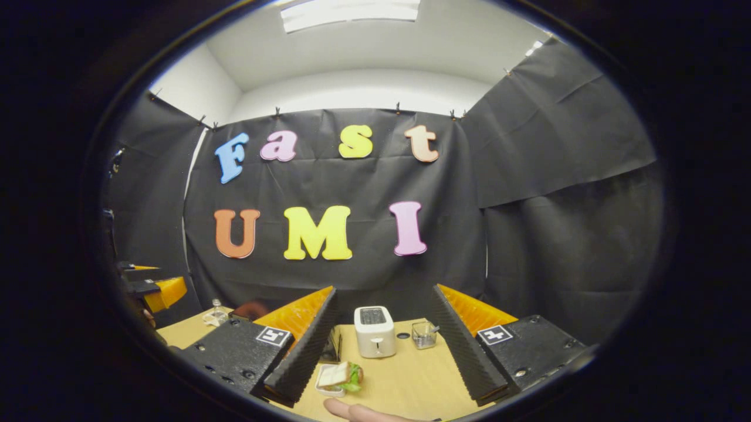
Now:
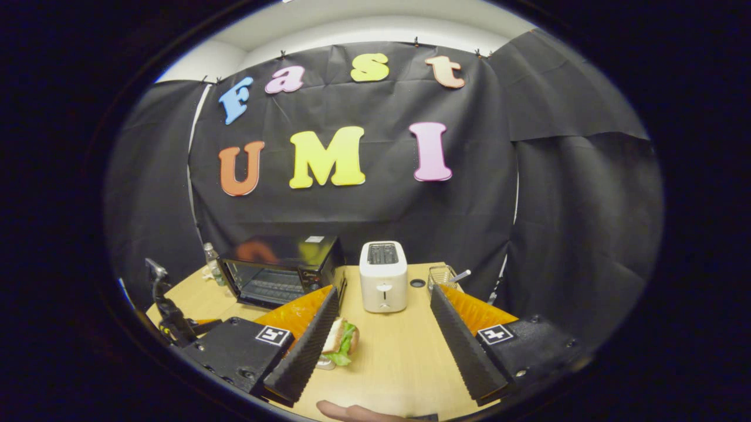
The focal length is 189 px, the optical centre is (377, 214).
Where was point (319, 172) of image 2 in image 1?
[311, 247]
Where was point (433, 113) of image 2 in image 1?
[411, 191]
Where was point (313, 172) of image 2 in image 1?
[305, 246]
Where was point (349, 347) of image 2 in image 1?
[358, 379]
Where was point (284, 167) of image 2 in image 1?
[278, 239]
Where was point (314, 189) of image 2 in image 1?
[306, 261]
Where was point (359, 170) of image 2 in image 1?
[346, 247]
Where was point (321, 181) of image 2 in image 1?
[313, 255]
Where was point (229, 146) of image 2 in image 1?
[224, 208]
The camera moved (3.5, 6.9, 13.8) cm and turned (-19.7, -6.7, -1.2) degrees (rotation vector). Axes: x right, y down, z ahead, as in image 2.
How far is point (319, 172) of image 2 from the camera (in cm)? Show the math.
Same point in image 1: (311, 247)
Lens distortion: too large to triangulate
Estimated depth ≈ 78.6 cm
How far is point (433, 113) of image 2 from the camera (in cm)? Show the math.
Same point in image 1: (411, 191)
Lens distortion: too large to triangulate
Estimated depth ≈ 70.4 cm
